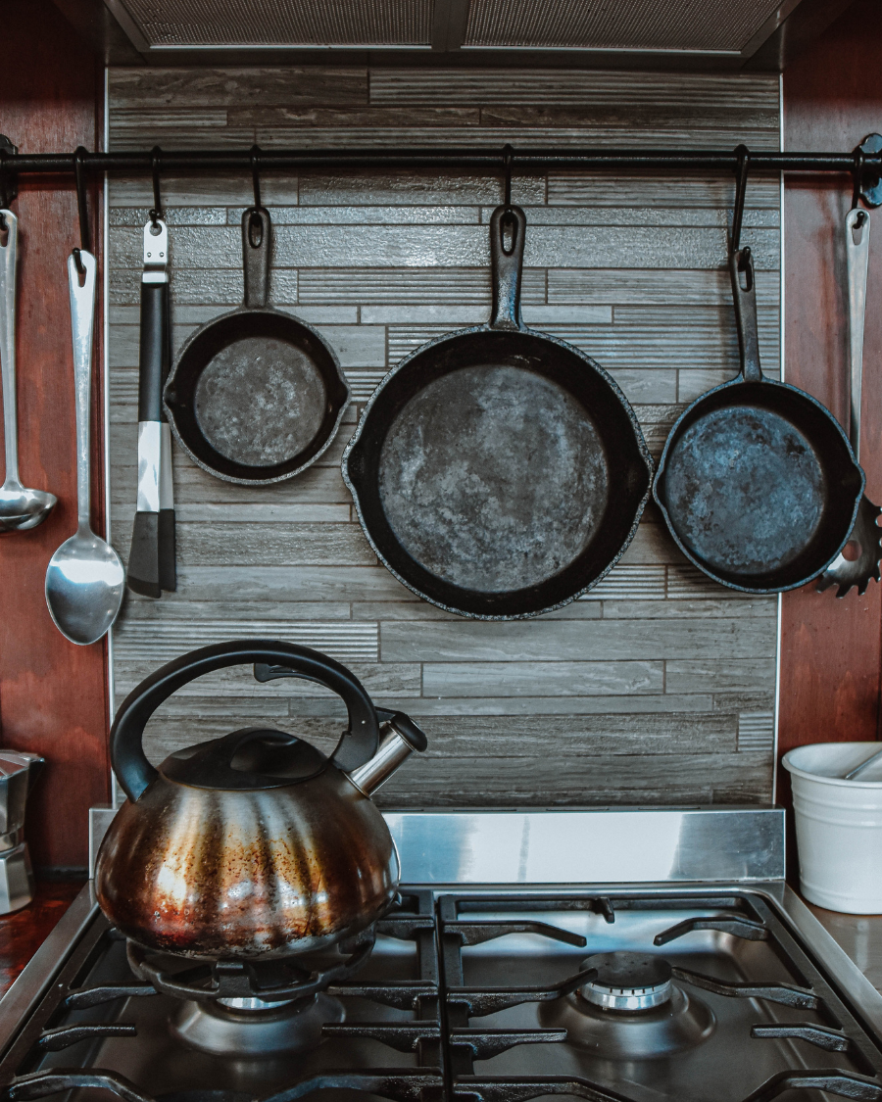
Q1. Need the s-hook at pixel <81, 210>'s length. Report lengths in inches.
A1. 4.7 inches.

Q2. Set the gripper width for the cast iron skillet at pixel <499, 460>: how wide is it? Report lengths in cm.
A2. 28.4 centimetres.

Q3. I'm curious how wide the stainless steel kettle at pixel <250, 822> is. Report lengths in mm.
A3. 230 millimetres.

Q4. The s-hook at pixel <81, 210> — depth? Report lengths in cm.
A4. 108.5 centimetres.

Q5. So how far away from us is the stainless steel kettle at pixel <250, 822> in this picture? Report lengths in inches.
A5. 33.3 inches.

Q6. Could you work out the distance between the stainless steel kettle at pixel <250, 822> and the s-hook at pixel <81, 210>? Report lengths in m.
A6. 0.582 metres.

